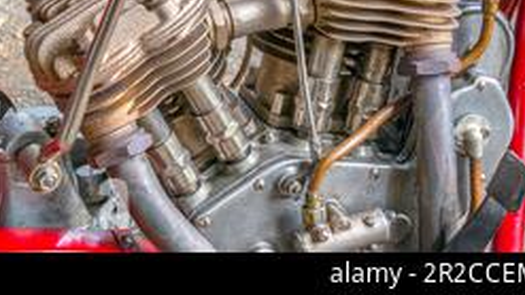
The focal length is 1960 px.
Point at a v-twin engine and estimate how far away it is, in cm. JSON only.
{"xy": [268, 98], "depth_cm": 156.7}
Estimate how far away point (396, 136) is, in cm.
161.1
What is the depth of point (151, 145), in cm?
148.2
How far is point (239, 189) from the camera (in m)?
1.524
